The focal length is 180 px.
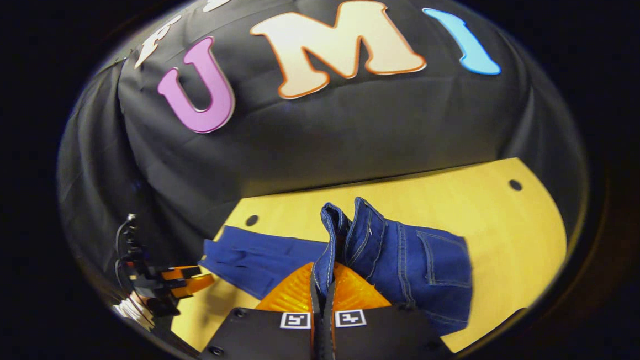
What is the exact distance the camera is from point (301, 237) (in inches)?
16.27

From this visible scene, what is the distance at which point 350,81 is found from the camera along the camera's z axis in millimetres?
330

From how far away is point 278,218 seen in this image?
497mm

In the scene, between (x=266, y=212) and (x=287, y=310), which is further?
(x=266, y=212)

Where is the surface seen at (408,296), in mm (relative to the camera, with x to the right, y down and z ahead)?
(138, 203, 193)

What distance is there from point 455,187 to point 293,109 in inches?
19.19

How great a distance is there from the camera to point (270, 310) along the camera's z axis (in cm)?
6.4

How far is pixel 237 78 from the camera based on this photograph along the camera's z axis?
0.325 metres

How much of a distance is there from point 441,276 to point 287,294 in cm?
27.2

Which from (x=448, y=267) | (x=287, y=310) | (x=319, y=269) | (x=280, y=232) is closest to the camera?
(x=287, y=310)

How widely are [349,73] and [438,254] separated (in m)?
0.443

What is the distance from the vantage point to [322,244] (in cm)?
37.4

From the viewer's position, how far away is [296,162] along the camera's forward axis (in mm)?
498

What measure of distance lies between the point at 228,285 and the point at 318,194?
0.397m

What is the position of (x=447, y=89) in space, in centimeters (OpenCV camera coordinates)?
(31.2, -26.0, 29.6)

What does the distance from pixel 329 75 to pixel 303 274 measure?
39.7 cm

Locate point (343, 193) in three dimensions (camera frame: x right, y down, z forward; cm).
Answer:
(6.7, 4.4, 50.9)

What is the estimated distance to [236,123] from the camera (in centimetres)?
41.2

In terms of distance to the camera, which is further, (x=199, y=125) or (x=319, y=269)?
(x=199, y=125)

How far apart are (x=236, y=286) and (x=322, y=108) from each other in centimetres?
52.2

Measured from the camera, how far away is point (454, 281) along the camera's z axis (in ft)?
0.594

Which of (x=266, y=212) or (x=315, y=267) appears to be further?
(x=266, y=212)

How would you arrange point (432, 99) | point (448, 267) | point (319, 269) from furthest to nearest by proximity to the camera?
point (432, 99) > point (448, 267) > point (319, 269)
